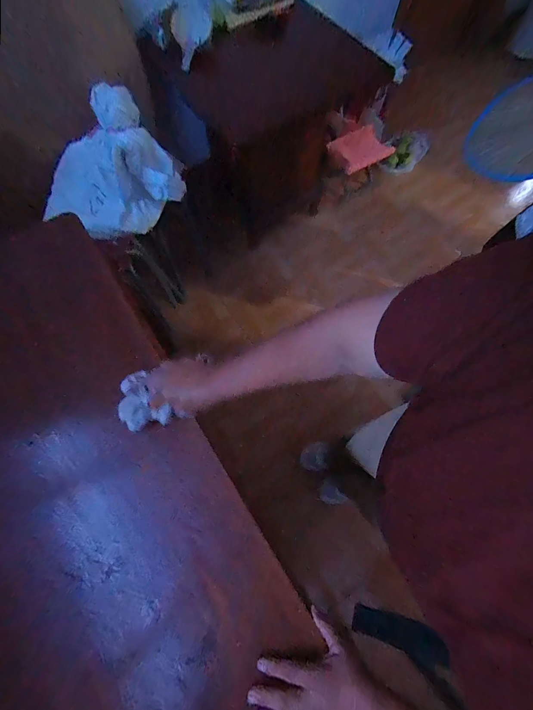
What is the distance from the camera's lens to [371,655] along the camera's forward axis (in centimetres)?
36.4

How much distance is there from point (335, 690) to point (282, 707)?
0.07m

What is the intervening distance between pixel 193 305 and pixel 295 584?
110.6 cm

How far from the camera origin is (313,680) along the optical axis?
36.3 centimetres

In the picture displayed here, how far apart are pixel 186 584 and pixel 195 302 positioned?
1.05m

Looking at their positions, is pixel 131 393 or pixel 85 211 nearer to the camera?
pixel 131 393

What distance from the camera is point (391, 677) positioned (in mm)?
343

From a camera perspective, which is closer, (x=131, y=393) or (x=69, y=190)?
(x=131, y=393)

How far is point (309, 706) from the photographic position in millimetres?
350

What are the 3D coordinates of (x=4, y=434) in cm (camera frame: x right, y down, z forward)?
(-44.5, 13.5, 48.5)

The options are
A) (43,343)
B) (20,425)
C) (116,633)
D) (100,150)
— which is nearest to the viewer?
(116,633)

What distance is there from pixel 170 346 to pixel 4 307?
81.0 cm

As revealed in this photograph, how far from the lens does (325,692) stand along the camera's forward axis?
35.4cm

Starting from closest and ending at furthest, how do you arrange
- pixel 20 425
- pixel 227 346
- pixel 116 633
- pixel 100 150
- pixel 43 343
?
1. pixel 116 633
2. pixel 20 425
3. pixel 43 343
4. pixel 100 150
5. pixel 227 346

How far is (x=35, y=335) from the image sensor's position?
55.4 centimetres

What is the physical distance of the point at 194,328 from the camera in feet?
4.54

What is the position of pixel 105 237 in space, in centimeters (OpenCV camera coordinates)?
(-48.7, -35.4, 86.2)

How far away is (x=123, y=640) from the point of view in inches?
15.66

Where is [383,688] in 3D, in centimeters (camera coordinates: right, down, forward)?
(13.9, 39.7, 33.9)

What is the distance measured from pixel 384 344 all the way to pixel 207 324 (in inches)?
45.85

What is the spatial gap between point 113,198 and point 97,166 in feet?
0.25

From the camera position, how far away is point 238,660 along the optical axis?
391mm

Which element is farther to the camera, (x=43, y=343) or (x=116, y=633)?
(x=43, y=343)
